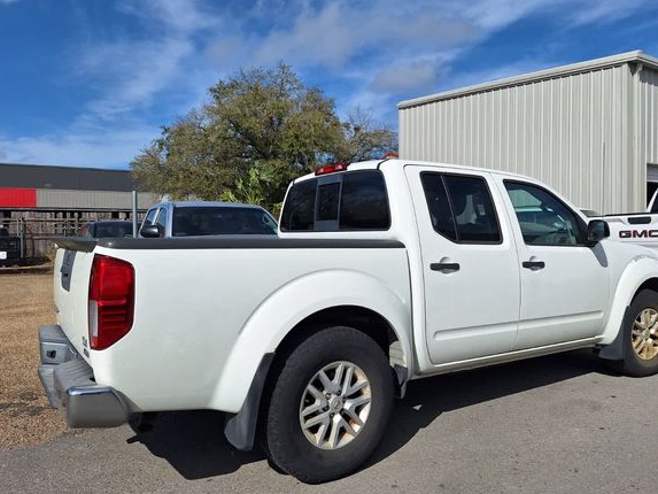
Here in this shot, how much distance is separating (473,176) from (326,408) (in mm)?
2175

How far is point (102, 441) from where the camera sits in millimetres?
4419

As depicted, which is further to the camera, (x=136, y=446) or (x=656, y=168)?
(x=656, y=168)

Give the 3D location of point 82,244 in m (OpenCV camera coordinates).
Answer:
(-1.44, -0.02, 3.60)

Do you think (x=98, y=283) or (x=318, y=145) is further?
(x=318, y=145)

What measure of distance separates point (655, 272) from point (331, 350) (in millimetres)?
3865

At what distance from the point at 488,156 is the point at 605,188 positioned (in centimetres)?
317

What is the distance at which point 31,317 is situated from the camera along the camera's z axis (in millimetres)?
9823

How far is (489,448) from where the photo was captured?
416 centimetres

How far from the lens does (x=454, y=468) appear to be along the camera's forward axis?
3.86 meters

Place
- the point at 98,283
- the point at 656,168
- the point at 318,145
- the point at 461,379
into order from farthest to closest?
the point at 318,145
the point at 656,168
the point at 461,379
the point at 98,283

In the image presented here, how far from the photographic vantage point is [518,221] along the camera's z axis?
190 inches

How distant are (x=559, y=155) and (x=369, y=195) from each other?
10380mm

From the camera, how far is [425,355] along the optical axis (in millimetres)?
4143

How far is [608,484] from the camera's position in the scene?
3578mm

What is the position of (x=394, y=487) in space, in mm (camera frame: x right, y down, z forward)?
(386, 1418, 3608)

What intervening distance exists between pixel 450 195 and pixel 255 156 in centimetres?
2290

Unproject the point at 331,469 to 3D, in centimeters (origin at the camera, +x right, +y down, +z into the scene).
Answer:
(1, 132, 365)

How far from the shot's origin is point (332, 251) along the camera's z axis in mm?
3714

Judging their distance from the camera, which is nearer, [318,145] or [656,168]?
[656,168]

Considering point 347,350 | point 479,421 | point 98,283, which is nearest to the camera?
point 98,283

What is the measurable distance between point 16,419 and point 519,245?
4175mm

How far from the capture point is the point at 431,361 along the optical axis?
419 cm
